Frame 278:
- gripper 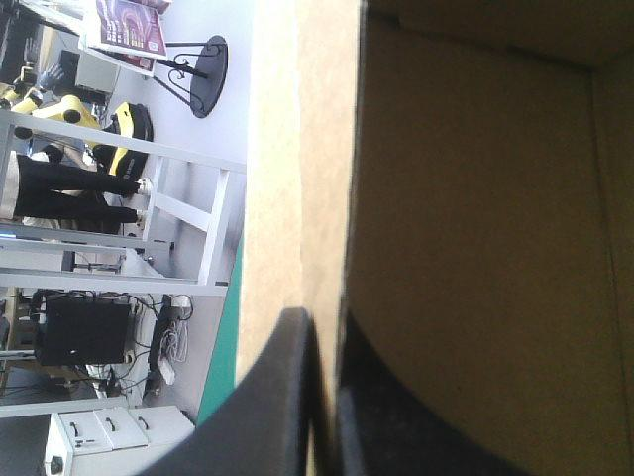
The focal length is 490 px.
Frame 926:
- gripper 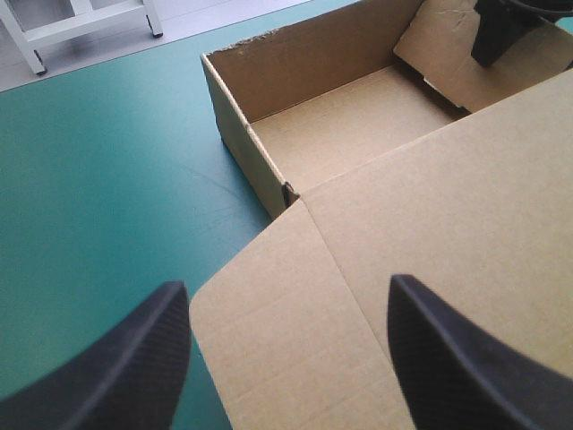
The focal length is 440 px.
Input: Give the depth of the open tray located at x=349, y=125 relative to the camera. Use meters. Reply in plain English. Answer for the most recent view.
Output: About 0.5 metres from the camera.
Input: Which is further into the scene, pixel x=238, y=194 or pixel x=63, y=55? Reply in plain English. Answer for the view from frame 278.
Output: Looks like pixel x=63, y=55.
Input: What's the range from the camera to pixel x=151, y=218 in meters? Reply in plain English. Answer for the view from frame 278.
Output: 3.0 metres from the camera.
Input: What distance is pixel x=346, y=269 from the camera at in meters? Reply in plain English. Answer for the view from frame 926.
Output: Pixel x=346, y=269 sits about 0.2 metres away.
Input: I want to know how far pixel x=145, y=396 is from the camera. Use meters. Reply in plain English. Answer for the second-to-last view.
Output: Around 2.8 metres.
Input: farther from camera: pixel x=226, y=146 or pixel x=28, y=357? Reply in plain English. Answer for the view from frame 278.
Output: That would be pixel x=28, y=357.
